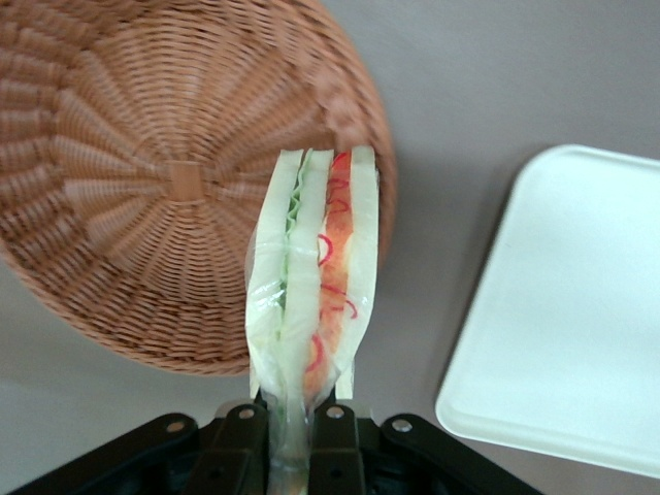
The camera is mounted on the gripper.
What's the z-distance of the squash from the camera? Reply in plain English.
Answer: This photo doesn't show any squash.
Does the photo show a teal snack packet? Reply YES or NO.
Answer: NO
